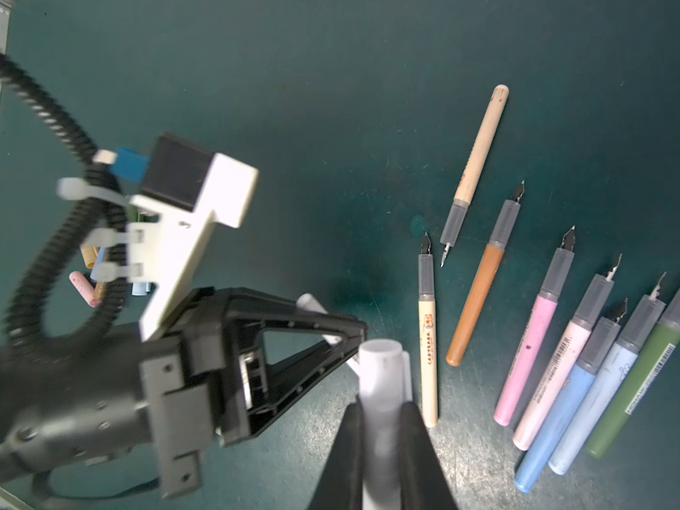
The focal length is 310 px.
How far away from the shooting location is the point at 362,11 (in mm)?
266

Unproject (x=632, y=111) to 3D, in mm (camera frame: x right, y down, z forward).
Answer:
(179, -83, 167)

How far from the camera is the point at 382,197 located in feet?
0.812

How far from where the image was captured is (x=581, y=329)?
167 mm

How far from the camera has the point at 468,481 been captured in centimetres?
20.5

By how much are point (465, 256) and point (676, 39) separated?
17.4 centimetres

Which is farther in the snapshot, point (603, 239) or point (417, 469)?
point (603, 239)

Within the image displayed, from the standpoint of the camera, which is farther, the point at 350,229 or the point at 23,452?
the point at 350,229

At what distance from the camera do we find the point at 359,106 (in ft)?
0.861

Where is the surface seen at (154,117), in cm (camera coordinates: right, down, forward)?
(-21.4, -15.3, 39.9)

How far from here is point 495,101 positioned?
201 millimetres

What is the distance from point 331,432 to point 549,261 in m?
0.202

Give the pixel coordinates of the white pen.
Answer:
(311, 306)

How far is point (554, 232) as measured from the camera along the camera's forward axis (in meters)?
0.185

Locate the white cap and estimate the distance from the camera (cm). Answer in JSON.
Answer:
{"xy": [381, 373], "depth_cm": 8.3}

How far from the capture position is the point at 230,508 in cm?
30.5

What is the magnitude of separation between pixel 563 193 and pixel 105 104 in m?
0.542

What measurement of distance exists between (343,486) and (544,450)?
0.569 ft

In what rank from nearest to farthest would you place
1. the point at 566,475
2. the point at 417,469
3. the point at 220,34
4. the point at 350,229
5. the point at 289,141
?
the point at 417,469 < the point at 566,475 < the point at 350,229 < the point at 289,141 < the point at 220,34
